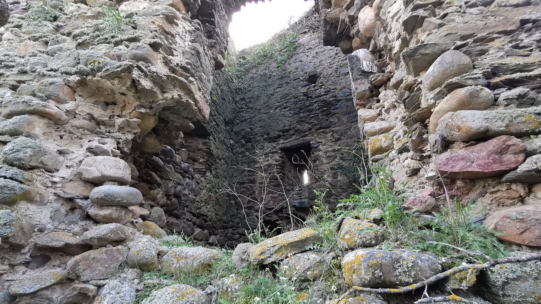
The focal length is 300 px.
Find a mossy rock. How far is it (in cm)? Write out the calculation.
Pixel: (387, 268)
Opposite edges: (342, 269), (440, 268)
Span in pixels = sqrt((440 - 342)**2 + (269 - 268)**2) = 98 px
Physical span ~ 40.5 cm
Distance = focal length * physical span / span in pixels = 300 * 40.5 / 98 = 124.0 cm
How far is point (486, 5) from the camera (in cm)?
197.1
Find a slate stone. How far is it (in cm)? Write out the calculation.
Pixel: (482, 159)
Opposite edges: (436, 167), (525, 150)
Span in pixels = sqrt((525 - 436)**2 + (167 - 150)**2) = 91 px
Physical span ~ 43.6 cm
Distance = focal length * physical span / span in pixels = 300 * 43.6 / 91 = 143.7 cm
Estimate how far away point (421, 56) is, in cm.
193.4
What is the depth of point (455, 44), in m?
1.842
